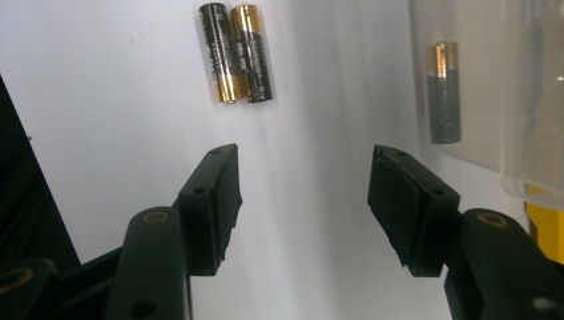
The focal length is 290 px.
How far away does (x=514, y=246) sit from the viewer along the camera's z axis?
60mm

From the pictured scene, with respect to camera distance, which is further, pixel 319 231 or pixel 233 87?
pixel 319 231

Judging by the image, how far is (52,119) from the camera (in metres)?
0.159

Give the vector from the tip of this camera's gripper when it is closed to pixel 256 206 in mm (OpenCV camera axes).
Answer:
(-25, 22, 69)

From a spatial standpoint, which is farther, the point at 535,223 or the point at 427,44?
the point at 535,223

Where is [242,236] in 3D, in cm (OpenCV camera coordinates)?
(-2.5, 4.9, 18.5)

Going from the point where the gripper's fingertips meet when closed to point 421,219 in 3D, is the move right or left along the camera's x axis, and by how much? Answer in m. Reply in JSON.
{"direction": "right", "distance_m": 0.028}

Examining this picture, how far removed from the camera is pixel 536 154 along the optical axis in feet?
0.591

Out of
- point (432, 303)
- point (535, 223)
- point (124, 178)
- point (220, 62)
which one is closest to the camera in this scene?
point (220, 62)

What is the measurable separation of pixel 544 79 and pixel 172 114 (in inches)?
8.65

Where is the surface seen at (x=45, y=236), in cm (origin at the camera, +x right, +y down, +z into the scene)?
(-14.2, 4.6, 17.3)

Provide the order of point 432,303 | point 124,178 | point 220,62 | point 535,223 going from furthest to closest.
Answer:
point 432,303, point 535,223, point 124,178, point 220,62

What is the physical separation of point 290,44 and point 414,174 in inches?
4.35

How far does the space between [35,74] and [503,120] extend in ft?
0.908

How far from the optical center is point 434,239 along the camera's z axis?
0.076 m

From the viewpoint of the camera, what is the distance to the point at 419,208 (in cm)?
7.6

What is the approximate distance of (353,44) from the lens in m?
0.166

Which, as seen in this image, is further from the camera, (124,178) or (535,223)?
(535,223)

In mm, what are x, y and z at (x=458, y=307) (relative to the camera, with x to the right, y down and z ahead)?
(40, 33, 64)

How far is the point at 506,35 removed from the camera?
0.173 m

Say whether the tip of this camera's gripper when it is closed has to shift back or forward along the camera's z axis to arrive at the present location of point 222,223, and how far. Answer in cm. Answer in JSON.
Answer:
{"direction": "back", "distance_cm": 3.2}

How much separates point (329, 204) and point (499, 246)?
127 mm

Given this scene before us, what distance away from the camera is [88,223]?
0.174 m

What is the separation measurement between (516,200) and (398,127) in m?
0.103

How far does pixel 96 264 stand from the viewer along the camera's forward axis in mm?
64

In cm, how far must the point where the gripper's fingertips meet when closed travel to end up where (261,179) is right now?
6.9

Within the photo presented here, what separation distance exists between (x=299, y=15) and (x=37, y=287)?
0.520ft
